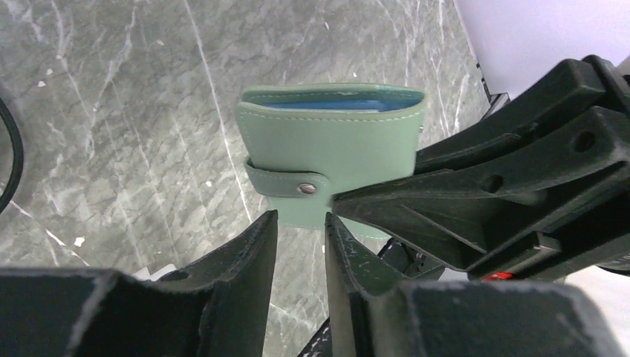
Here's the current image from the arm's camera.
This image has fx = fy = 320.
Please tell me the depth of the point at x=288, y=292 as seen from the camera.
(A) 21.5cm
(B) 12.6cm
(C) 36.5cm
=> (C) 36.5cm
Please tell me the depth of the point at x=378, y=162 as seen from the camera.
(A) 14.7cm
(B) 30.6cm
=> (A) 14.7cm
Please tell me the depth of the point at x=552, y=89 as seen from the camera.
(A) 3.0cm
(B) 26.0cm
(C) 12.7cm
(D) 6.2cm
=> (C) 12.7cm
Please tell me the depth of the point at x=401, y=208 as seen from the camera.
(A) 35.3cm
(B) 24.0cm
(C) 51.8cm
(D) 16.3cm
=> (D) 16.3cm
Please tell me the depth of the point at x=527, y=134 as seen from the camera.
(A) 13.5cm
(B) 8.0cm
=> (A) 13.5cm
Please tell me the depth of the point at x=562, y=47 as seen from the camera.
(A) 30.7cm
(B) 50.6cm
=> (B) 50.6cm
